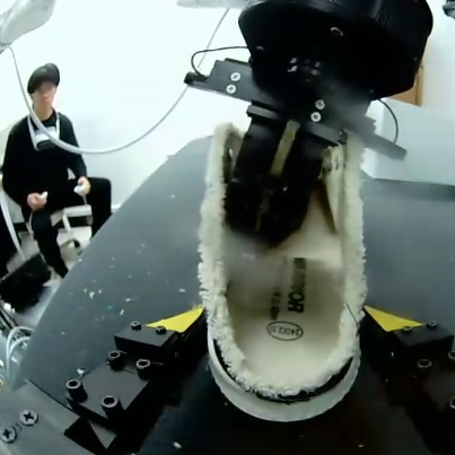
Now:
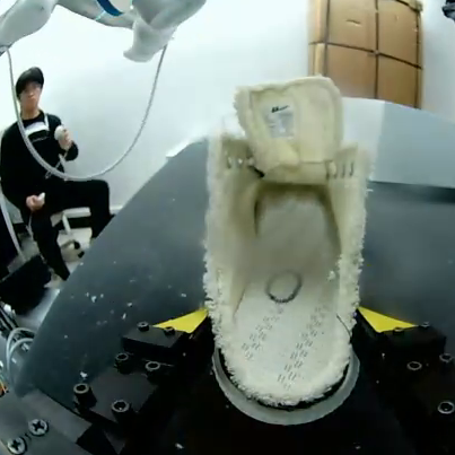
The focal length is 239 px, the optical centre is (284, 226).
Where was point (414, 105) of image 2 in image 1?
[415, 103]
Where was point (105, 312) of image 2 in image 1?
[103, 308]
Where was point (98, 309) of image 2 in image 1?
[96, 306]
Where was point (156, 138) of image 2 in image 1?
[156, 137]
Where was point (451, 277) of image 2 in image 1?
[453, 274]
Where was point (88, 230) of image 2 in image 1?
[88, 229]
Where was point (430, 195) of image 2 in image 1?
[432, 193]
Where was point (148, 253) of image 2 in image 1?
[146, 249]
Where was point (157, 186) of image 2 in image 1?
[157, 183]
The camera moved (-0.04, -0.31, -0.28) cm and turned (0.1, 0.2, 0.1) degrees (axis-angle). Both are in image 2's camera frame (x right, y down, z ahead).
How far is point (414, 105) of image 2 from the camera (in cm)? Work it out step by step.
Match in image 1: (415, 103)
Lens distortion: too large to triangulate
Depth by eye ≈ 132.7 cm
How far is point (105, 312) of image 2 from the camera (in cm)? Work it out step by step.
Match in image 1: (103, 308)
Lens distortion: too large to triangulate
Depth by eye ≈ 12.6 cm
